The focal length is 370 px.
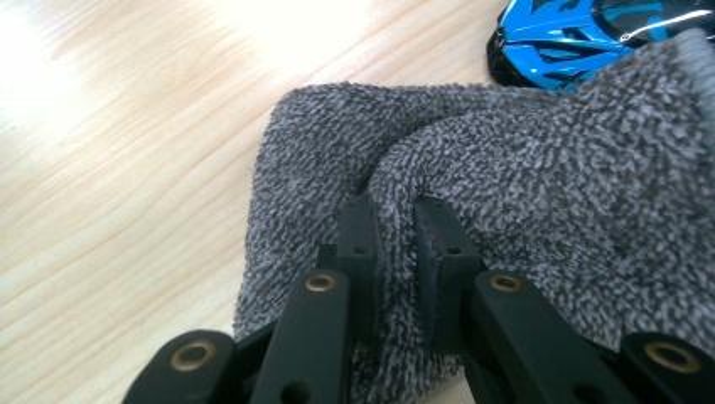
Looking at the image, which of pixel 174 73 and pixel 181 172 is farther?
pixel 174 73

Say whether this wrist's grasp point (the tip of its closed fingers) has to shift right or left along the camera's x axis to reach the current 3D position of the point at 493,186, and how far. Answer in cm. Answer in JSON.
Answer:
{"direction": "right", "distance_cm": 2.2}

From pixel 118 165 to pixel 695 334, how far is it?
19.9 cm

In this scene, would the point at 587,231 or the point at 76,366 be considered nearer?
the point at 587,231

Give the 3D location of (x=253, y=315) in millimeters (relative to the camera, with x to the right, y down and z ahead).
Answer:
(-24, 27, 85)

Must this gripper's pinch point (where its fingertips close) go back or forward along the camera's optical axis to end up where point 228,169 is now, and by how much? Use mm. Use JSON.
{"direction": "forward", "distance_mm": 40}

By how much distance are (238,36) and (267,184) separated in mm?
122

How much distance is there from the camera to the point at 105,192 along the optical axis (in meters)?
0.159

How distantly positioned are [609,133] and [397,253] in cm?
5.2

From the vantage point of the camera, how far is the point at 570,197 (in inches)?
3.06

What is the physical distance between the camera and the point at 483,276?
0.214 ft

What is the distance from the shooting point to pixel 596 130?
0.078m

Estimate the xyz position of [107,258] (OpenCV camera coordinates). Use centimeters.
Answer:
(-10.1, 2.3, 14.7)

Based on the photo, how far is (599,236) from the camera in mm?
75

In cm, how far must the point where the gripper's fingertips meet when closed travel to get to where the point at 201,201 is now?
8.3

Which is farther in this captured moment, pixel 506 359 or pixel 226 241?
pixel 226 241

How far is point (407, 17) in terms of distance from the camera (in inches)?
6.74

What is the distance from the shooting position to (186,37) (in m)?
0.188

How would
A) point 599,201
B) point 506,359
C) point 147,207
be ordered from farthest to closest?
point 147,207 → point 599,201 → point 506,359

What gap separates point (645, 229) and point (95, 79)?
0.234m

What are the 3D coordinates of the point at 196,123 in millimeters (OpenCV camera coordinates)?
(-73, -36, 166)

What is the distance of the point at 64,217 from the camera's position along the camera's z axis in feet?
0.517

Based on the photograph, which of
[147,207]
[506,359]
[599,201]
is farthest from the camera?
[147,207]

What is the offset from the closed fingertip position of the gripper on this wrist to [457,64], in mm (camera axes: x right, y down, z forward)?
(33, -67, 43)

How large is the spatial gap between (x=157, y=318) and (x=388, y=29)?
156mm

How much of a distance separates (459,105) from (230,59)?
126 mm

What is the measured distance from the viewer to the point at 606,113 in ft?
0.255
